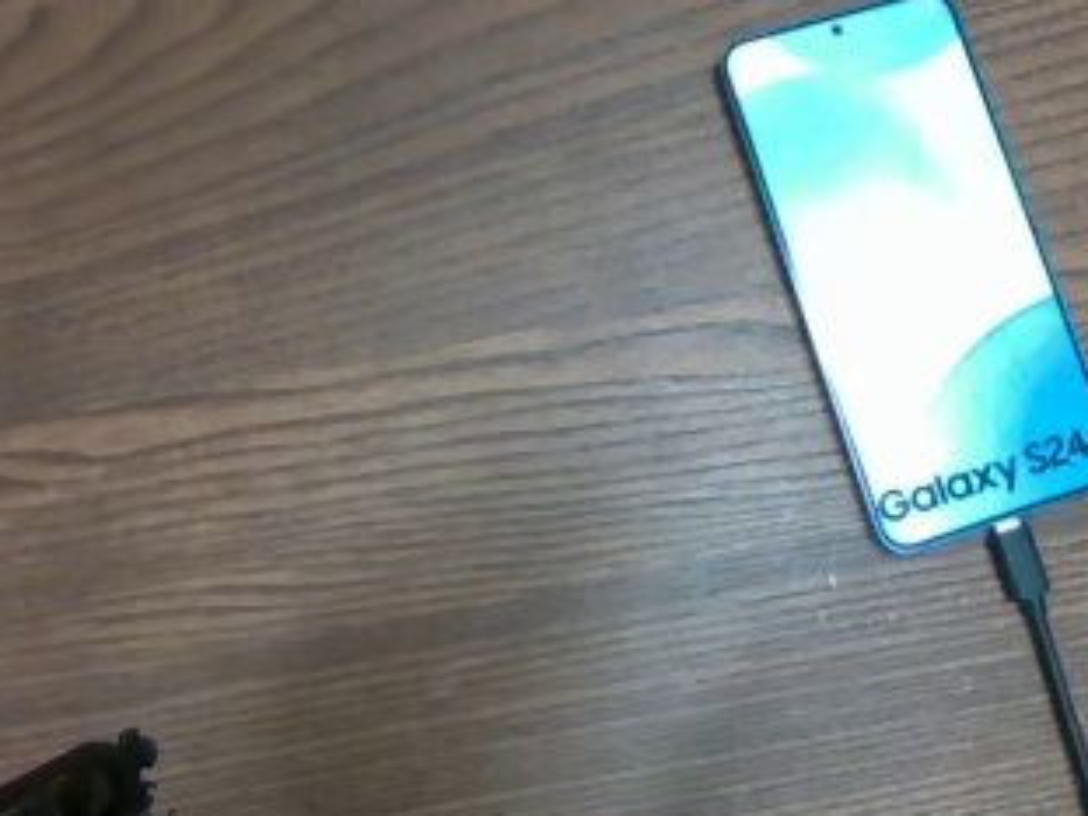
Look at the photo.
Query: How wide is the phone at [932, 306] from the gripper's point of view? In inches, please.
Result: 2.9 inches.
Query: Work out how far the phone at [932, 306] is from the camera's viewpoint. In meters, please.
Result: 0.330 meters.
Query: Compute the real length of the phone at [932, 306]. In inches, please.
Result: 6.1 inches.
